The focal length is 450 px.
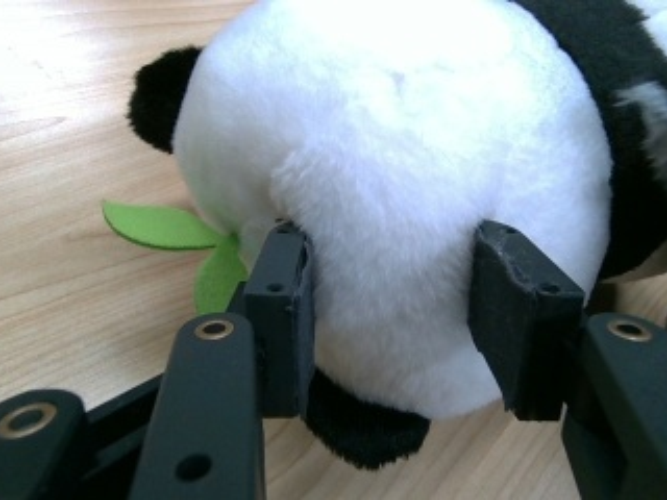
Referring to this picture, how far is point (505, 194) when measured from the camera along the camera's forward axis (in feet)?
0.32

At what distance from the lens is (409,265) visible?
94mm

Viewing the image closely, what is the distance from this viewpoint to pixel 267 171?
10.1 centimetres

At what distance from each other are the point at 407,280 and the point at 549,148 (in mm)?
48

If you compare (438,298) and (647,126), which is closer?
(438,298)

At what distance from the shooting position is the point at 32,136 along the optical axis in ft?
0.60

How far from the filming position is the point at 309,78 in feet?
0.32

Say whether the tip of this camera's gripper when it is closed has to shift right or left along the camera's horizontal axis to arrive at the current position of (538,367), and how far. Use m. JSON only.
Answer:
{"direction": "right", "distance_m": 0.020}

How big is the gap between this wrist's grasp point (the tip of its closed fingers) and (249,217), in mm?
36

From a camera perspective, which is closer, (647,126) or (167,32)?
(647,126)

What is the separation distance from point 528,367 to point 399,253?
0.03 metres

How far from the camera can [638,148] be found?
12.4 cm

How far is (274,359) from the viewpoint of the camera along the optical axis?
3.03 inches

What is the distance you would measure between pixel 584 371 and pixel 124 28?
263 millimetres

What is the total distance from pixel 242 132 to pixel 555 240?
0.07 meters

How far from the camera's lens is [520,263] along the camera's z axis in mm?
79

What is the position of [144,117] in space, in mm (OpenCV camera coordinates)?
(-56, -40, 137)

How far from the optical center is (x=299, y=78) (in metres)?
0.10

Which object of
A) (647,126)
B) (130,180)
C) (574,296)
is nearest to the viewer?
(574,296)

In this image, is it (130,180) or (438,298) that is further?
(130,180)

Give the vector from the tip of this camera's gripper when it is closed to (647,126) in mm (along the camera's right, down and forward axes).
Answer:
(74, -36, 11)

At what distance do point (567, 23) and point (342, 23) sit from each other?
71mm

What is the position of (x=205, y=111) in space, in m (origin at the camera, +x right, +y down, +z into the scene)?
(-0.030, -0.032, 0.105)

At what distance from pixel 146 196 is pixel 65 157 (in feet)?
0.12

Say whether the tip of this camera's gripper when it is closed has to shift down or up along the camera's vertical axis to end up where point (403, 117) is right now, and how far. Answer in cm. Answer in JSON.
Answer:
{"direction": "up", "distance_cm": 3.0}

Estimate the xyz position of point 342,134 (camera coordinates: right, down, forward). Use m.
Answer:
(0.002, -0.024, 0.095)

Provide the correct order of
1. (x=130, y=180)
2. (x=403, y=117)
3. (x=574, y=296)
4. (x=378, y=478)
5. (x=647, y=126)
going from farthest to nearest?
1. (x=130, y=180)
2. (x=378, y=478)
3. (x=647, y=126)
4. (x=403, y=117)
5. (x=574, y=296)
